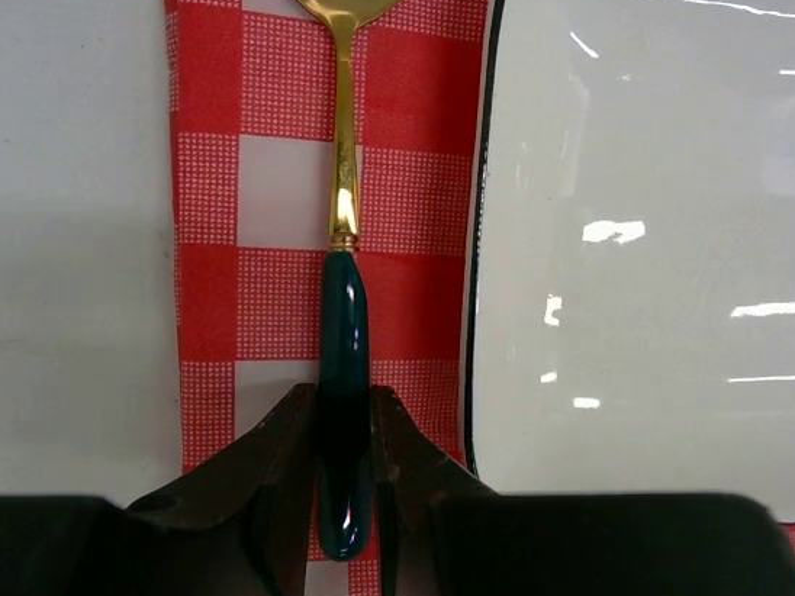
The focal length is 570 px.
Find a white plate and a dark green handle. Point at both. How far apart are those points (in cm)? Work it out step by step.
White plate: pixel (653, 287), depth ~ 16.3 cm
Dark green handle: pixel (344, 425), depth ~ 14.7 cm
Offset in the image plane ~ 9.6 cm
Depth offset = 16.3 - 14.7 = 1.6 cm
Straight-line distance = sqrt(offset in the image plane**2 + depth offset**2) = sqrt(9.6**2 + 1.6**2) = 9.7 cm
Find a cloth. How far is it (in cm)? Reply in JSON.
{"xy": [250, 58], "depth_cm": 14.1}
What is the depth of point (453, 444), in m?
0.166
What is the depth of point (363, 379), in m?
0.148
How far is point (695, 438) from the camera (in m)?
0.172
